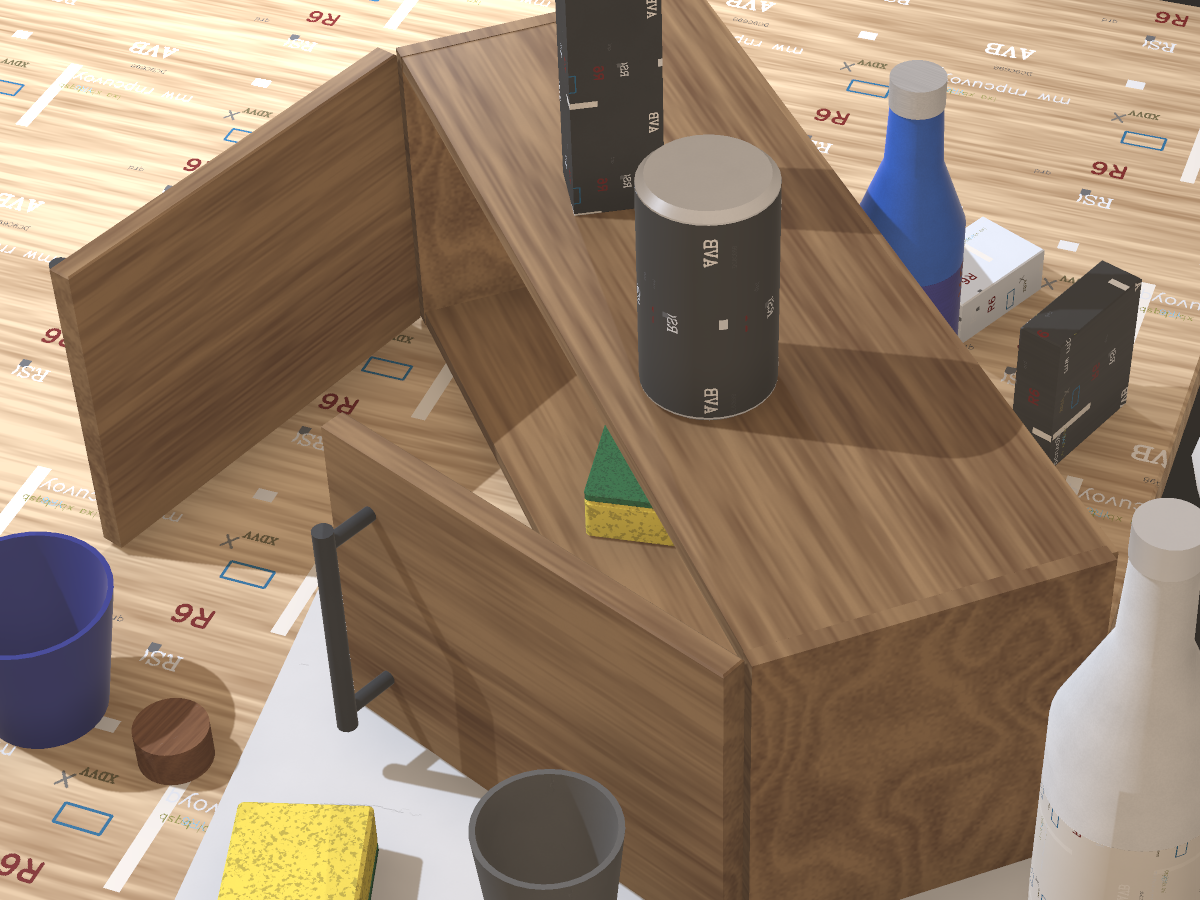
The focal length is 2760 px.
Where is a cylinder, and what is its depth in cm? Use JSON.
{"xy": [173, 741], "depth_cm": 138.3}
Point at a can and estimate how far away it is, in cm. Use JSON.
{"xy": [708, 275], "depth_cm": 123.2}
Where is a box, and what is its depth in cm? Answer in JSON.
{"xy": [1077, 359], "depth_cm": 150.8}
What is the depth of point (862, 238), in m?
1.395
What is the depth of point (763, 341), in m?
1.272
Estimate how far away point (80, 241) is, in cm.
173.1
